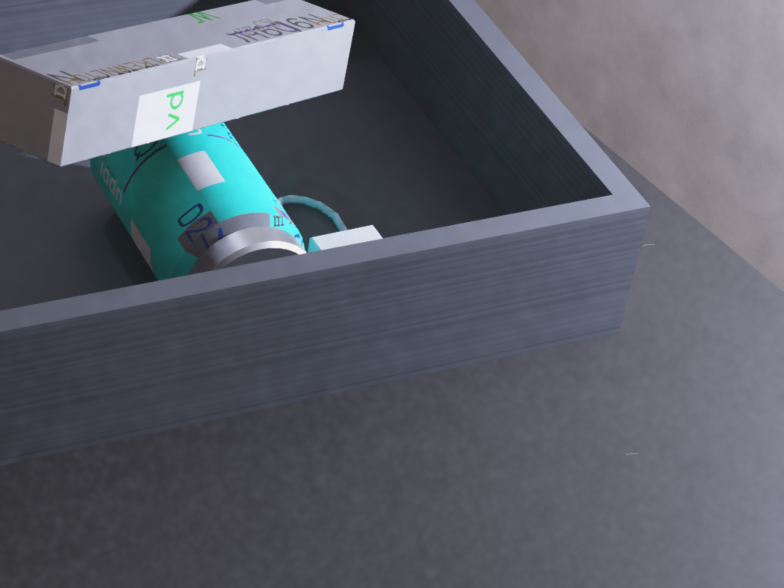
Prompt: what is distance of the spot at pixel (540, 540) to the camera
a. 250 millimeters
b. 528 millimeters
c. 1116 millimeters
Response: c. 1116 millimeters

Prompt: What's the z-distance of the spot at pixel (491, 180) from the camera?
a. 1296 millimeters
b. 2422 millimeters
c. 4525 millimeters
d. 694 millimeters
Response: a. 1296 millimeters

Prompt: Is the spot at pixel (305, 269) or is the spot at pixel (561, 47) the farther one from the camera?
a. the spot at pixel (561, 47)
b. the spot at pixel (305, 269)
Response: a. the spot at pixel (561, 47)

Prompt: Judge whether the spot at pixel (507, 30) lies more than 810 millimeters away from the camera.
a. Yes
b. No
Response: a. Yes

Prompt: How far away from the viewer does the spot at pixel (10, 311) sit?
a. 534 millimeters
b. 1070 millimeters
c. 267 millimeters
d. 2142 millimeters
Response: b. 1070 millimeters

